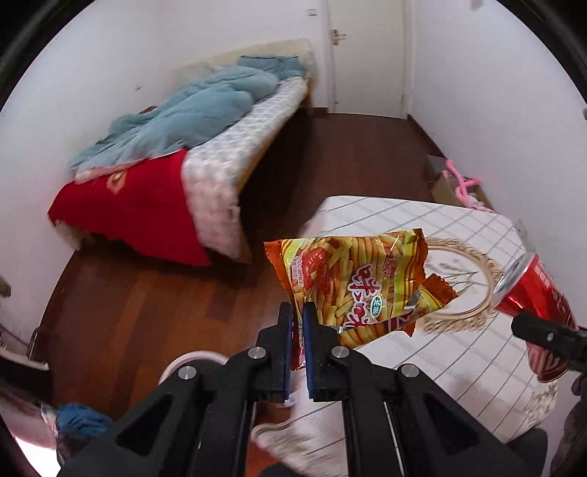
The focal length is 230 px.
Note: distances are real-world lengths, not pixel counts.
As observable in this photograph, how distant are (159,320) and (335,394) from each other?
98.6cm

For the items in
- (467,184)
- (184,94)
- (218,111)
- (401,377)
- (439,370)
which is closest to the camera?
(401,377)

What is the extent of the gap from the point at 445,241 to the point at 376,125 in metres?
2.023

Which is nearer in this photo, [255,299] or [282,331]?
[282,331]

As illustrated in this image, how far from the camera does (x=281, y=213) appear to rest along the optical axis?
1151mm

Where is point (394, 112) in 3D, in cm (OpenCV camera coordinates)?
(113.0, -155.6, 203.6)

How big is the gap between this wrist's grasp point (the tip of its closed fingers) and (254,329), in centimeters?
70.4

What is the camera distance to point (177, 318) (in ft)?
2.666

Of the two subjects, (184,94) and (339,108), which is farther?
(339,108)

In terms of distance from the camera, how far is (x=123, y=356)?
0.692 metres

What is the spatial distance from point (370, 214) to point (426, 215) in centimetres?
14.3

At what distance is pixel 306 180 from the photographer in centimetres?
132.5

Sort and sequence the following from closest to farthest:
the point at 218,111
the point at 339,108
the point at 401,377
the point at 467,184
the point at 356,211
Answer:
the point at 401,377, the point at 356,211, the point at 218,111, the point at 467,184, the point at 339,108

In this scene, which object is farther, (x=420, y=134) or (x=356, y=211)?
(x=420, y=134)

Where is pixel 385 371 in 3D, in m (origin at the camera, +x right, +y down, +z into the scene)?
(0.035, 0.048, 0.073)

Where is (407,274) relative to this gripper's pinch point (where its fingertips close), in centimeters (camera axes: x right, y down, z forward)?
(8.3, -1.6, 2.1)

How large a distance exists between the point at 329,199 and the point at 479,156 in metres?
1.099

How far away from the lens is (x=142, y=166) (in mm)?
658

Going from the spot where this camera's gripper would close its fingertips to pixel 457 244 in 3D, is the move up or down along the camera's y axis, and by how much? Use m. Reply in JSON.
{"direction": "up", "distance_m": 0.045}

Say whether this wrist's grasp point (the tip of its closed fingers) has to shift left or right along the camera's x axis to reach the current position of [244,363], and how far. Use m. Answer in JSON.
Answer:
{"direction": "left", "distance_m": 0.019}

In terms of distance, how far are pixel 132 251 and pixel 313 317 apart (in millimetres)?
1382

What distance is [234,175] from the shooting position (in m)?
0.638

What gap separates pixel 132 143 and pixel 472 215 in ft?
3.860

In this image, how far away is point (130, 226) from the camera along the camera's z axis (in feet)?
2.614

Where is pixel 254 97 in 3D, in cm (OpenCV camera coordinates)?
(-23.1, -86.0, 104.8)

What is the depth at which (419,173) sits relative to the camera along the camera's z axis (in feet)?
4.376

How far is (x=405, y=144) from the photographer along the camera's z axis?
1639 millimetres
